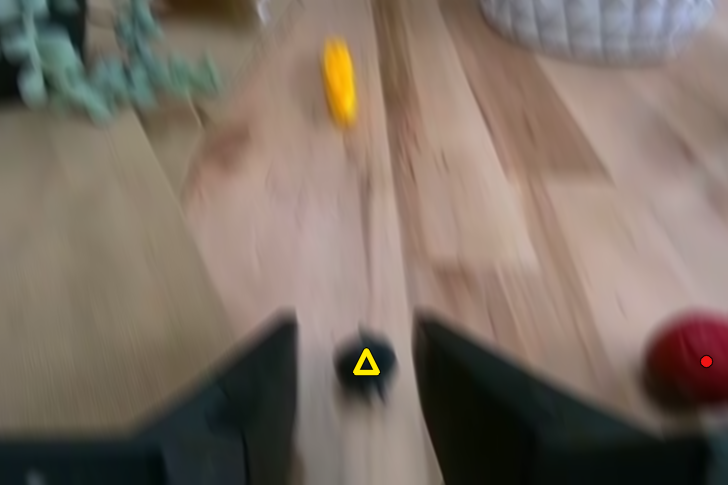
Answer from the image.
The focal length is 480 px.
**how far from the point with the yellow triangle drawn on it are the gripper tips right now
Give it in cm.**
That's about 0.8 centimetres.

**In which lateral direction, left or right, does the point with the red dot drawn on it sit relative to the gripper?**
Right, that's it.

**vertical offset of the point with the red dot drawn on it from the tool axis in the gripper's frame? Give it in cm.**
About 0.5 centimetres down.

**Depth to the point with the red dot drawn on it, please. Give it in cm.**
Its depth is about 10.8 centimetres.

